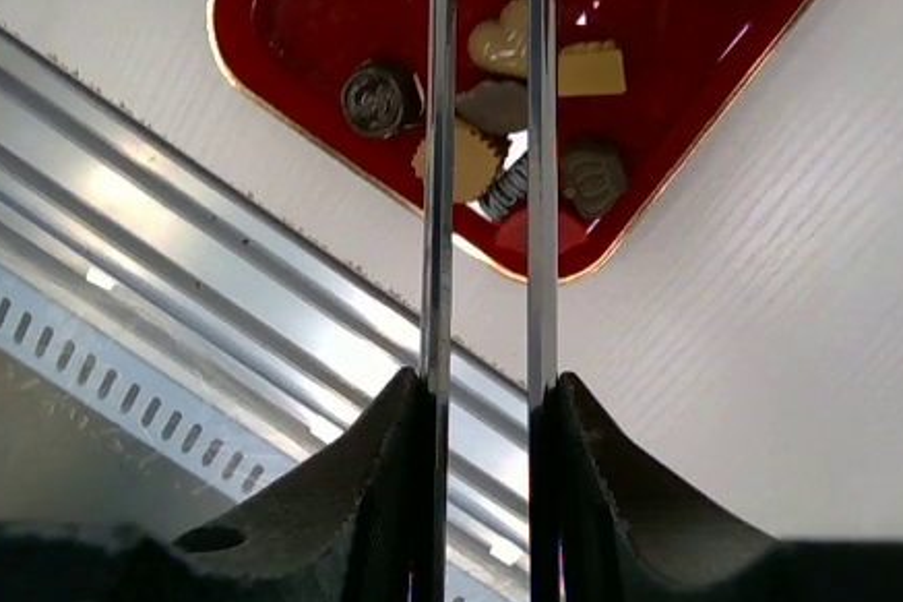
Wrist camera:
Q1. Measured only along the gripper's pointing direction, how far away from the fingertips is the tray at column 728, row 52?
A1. 6.2 inches.

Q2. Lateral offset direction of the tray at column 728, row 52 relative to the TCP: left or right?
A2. Right.

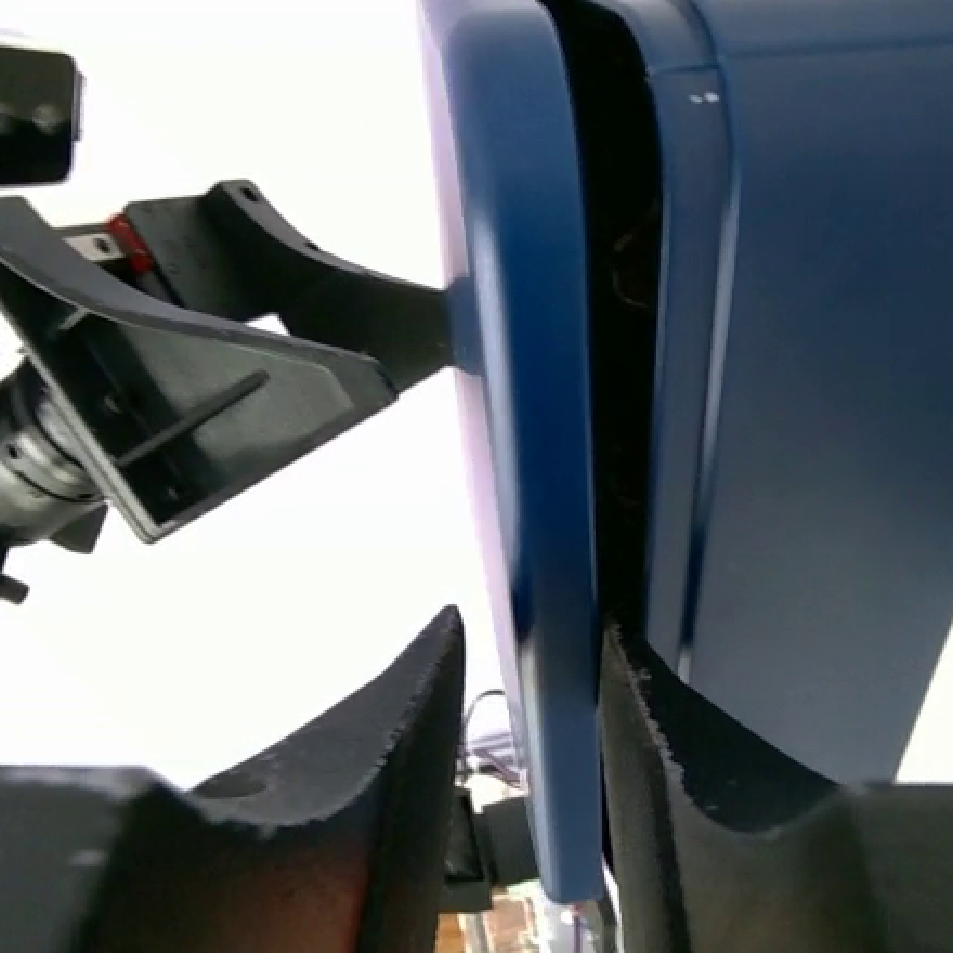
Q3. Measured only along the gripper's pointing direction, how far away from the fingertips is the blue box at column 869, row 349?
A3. 0.5 inches.

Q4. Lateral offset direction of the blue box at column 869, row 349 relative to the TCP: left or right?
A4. Right.

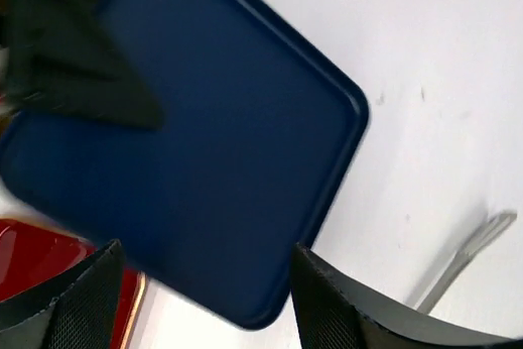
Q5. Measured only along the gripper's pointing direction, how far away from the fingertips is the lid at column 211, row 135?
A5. 4.3 inches.

